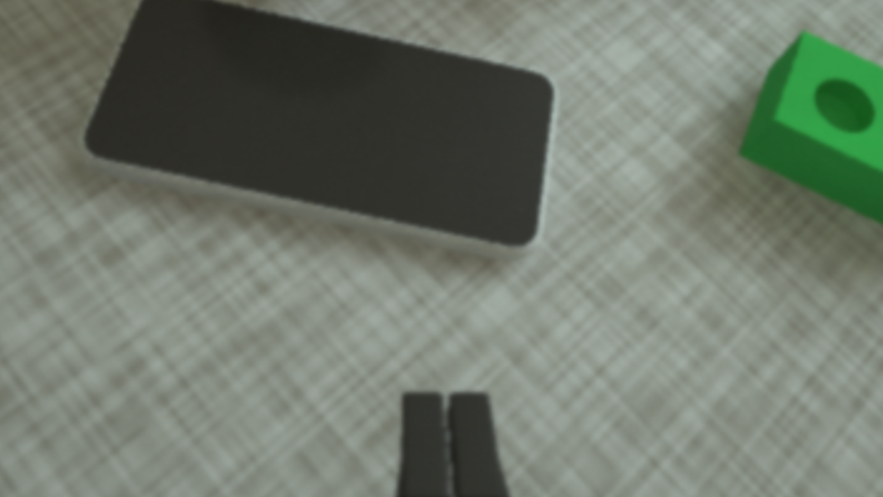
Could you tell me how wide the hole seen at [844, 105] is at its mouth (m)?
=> 0.022
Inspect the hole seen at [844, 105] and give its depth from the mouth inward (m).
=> 0.009
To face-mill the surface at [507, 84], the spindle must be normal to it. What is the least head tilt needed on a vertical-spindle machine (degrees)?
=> 0
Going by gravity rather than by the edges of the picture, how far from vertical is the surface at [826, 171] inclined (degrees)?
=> 0
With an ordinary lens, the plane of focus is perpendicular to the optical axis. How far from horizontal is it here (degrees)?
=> 23
